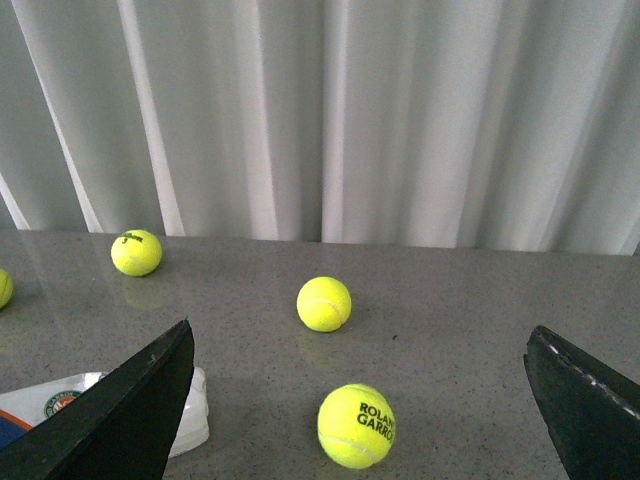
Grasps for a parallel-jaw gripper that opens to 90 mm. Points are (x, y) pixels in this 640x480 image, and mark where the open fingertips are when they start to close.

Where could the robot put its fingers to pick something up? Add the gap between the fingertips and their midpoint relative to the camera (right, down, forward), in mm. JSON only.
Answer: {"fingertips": [[106, 254], [166, 252]], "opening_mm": 87, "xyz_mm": [-273, 13, 591]}

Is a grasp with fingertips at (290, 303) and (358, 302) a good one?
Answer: Yes

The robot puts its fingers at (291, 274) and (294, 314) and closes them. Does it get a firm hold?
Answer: No

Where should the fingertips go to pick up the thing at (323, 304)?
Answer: [[288, 307], [360, 306]]

